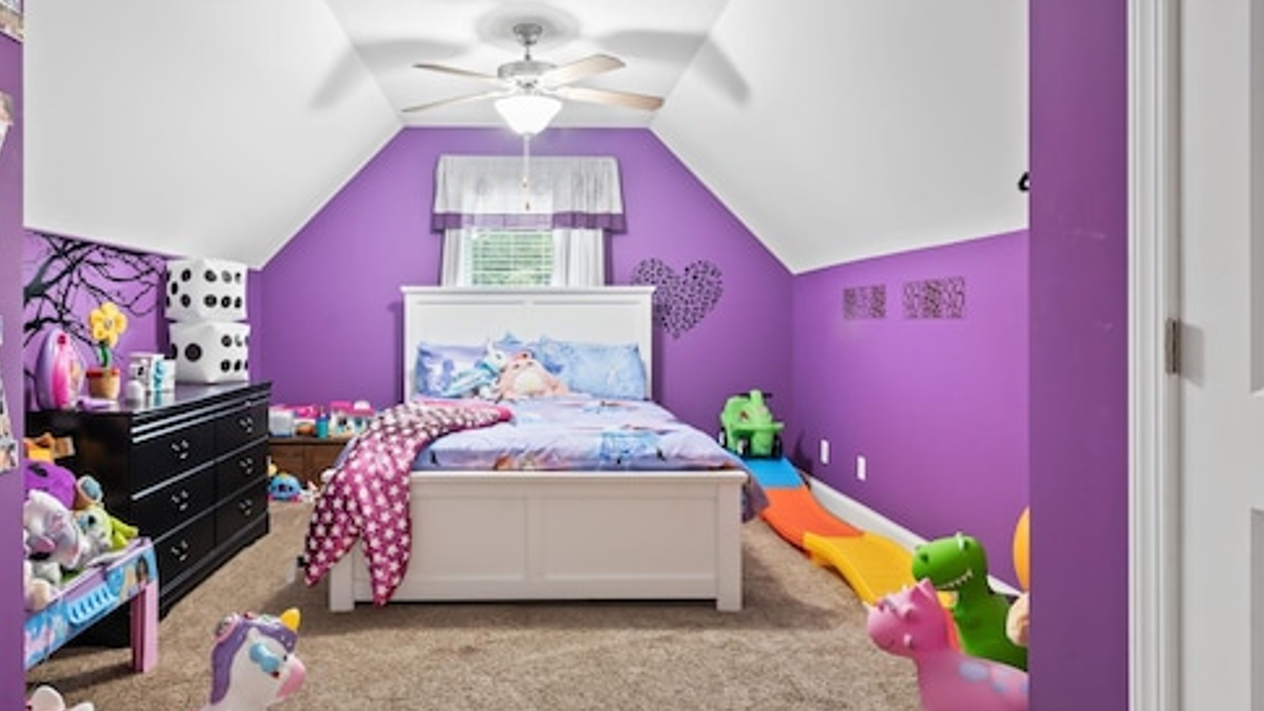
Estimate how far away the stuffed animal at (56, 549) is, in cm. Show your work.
Endpoints: (37, 489), (39, 608)
Real size ≈ 32.7 cm
Size in the image = √((39 − 37)² + (608 − 489)²) = 119 px
Focal length ≈ 780 px
Distance = focal length × real size ÷ size in the image = 780 × 32.7 ÷ 119 = 214.3 cm
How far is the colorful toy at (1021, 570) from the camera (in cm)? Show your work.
Endpoints: (1022, 509), (1017, 647)
Real size ≈ 37.0 cm
Size in the image = √((1022 − 1017)² + (647 − 509)²) = 138 px
Distance = focal length × real size ÷ size in the image = 780 × 37.0 ÷ 138 = 209.1 cm
